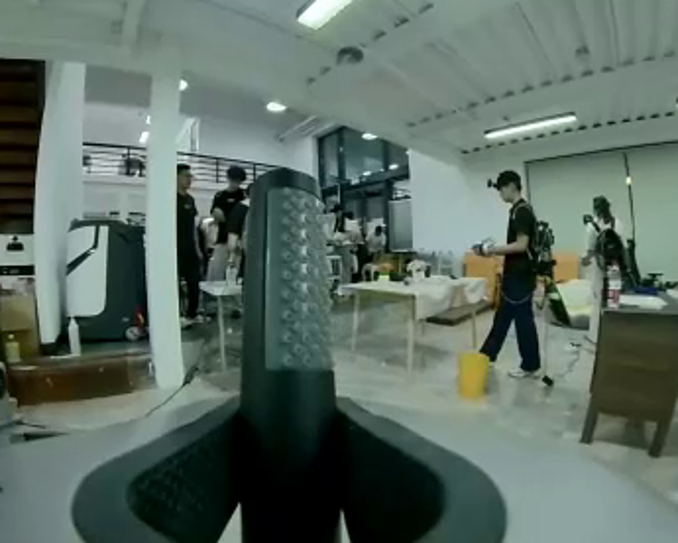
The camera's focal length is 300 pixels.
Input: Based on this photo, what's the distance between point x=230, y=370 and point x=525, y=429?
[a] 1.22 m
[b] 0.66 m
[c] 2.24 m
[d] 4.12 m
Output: [c]
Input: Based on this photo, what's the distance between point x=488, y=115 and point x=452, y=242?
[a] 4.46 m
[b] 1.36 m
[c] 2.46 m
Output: [c]
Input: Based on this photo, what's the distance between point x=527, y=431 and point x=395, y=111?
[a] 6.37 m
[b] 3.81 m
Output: [b]
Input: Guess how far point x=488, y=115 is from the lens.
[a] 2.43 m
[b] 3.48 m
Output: [b]
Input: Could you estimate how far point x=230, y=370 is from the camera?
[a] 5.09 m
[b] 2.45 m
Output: [b]
